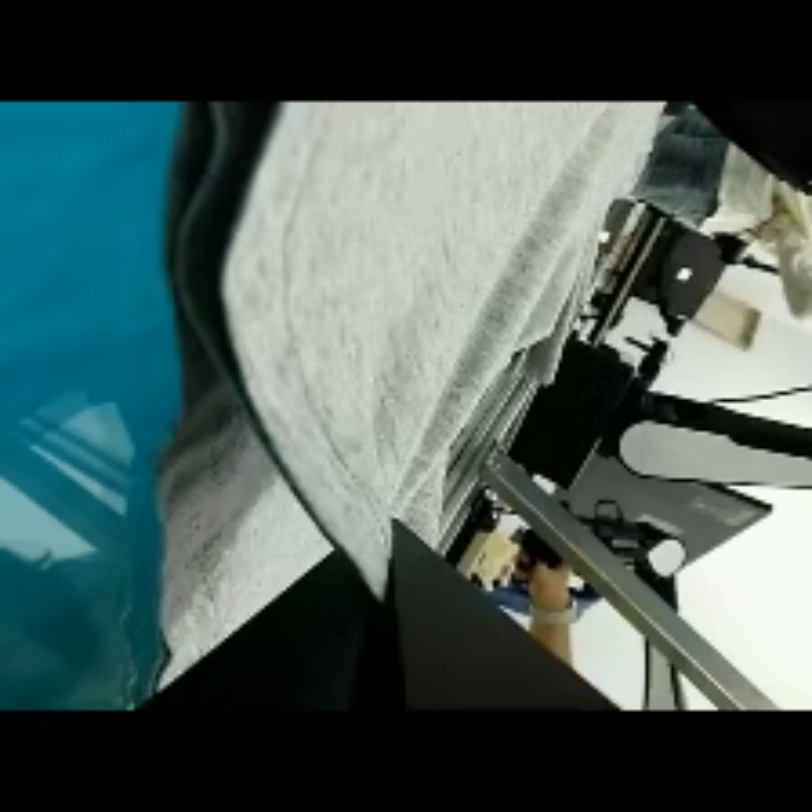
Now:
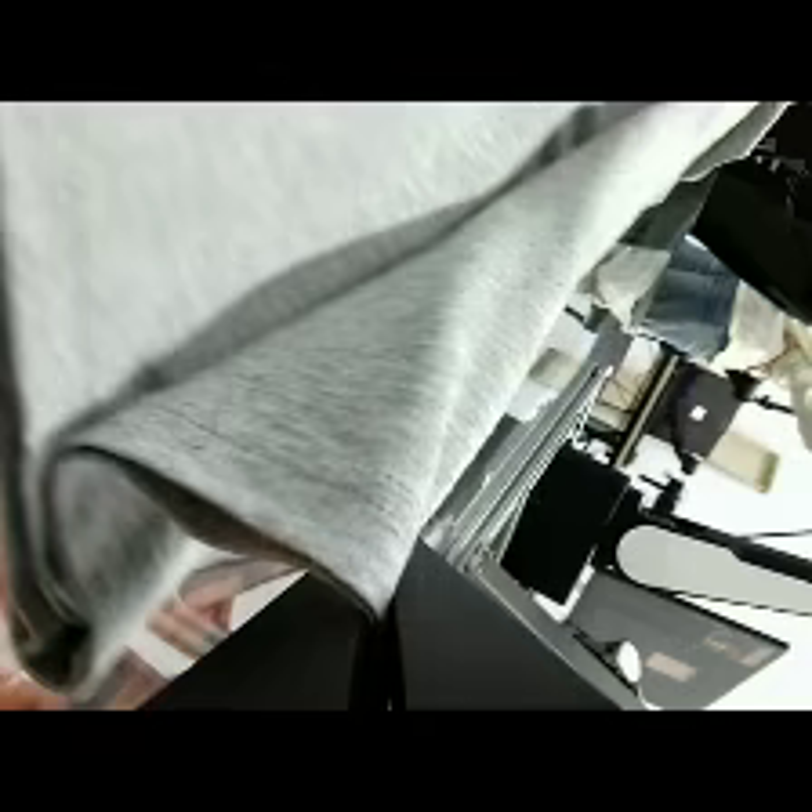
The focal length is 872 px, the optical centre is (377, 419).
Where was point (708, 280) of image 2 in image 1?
[698, 143]
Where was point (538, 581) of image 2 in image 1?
[543, 468]
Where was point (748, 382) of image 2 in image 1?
[735, 245]
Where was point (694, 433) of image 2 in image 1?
[679, 294]
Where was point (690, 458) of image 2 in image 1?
[676, 320]
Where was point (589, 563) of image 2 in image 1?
[592, 453]
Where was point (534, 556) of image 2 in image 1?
[540, 445]
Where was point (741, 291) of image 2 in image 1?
[731, 154]
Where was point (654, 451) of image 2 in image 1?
[639, 312]
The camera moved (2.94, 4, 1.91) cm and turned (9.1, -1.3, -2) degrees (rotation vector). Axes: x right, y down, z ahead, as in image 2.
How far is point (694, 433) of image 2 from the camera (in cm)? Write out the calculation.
Match in image 1: (679, 294)
Lens distortion: small
With the camera's turn undone = (679, 294) rotated by (-9.1, 1.3, 2) degrees = (700, 444)
Shift in y = 444 - 433 = 11 px
Pixels from centre = 444 - 419 = 25 px
Depth = (focal length · move down - pixels from centre · move ahead) / shift = (872 · 4 - 25 · 1.91) / 11 = (3488 - 47.75) / 11 = 3440.25 / 11 = 312.8 cm
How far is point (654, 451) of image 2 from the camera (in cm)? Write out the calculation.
Match in image 1: (639, 312)
Lens distortion: small
With the camera's turn undone = (639, 312) rotated by (-9.1, 1.3, 2) degrees = (660, 460)
Shift in y = 460 - 451 = 9 px, too small to triangulate
Depth by eye ≈ 329.8 cm
